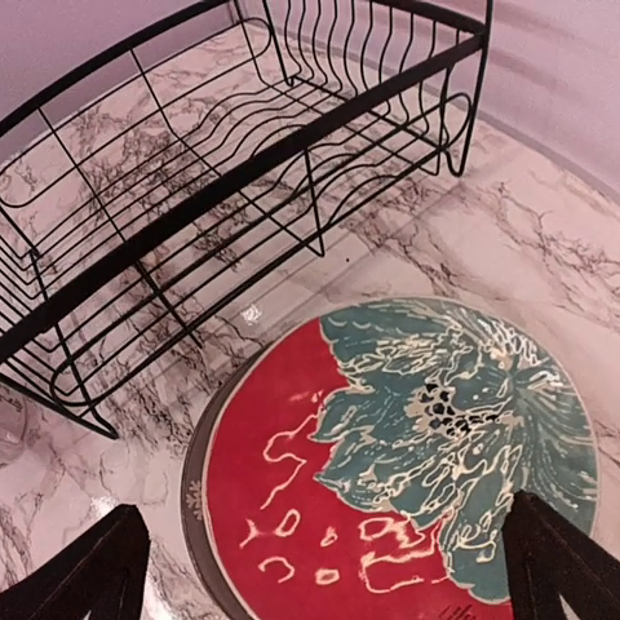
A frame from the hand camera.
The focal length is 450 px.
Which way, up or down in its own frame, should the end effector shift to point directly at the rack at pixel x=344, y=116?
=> up
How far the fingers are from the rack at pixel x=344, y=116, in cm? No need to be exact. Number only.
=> 22
